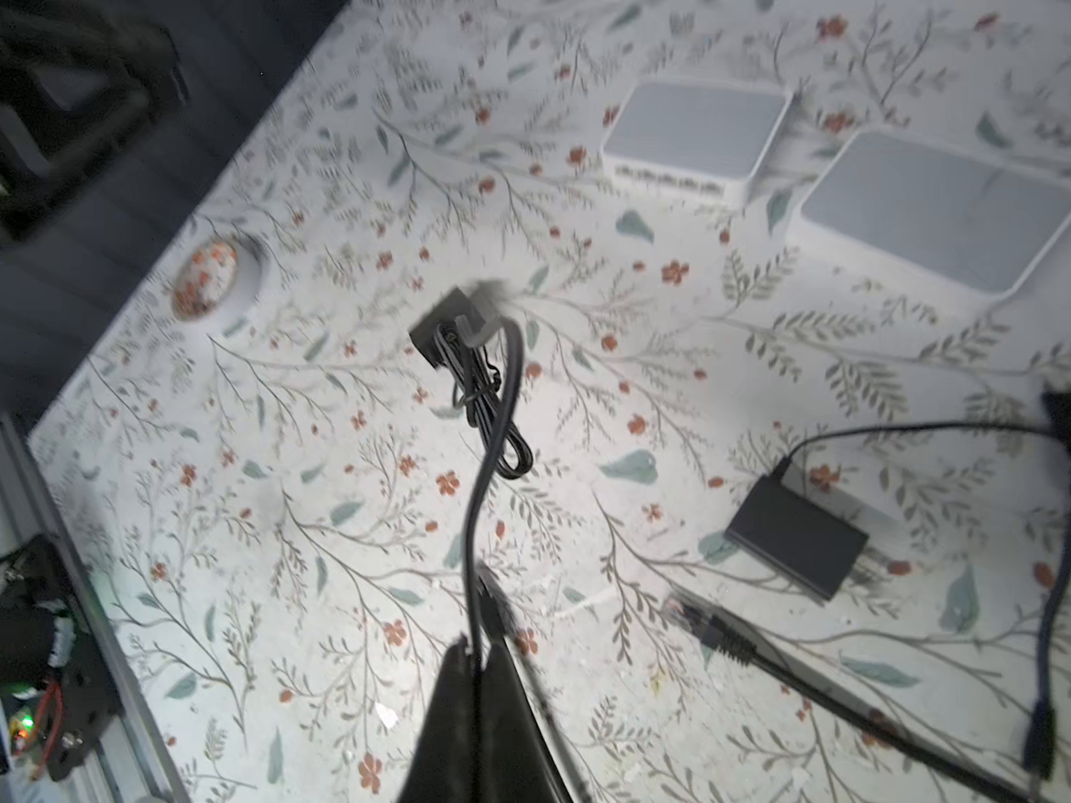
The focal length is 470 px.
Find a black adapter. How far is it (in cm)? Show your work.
Location: (786, 529)
Edge pixels: (776, 568), (816, 505)
Span in the image = √((816 − 776)² + (568 − 505)²) = 75 px
Physical span ≈ 3.4 cm
Distance = focal length × physical span / span in the image = 470 × 3.4 / 75 = 21.3 cm
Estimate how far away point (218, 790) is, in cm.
31.6
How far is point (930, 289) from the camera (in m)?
0.24
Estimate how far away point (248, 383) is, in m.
0.42
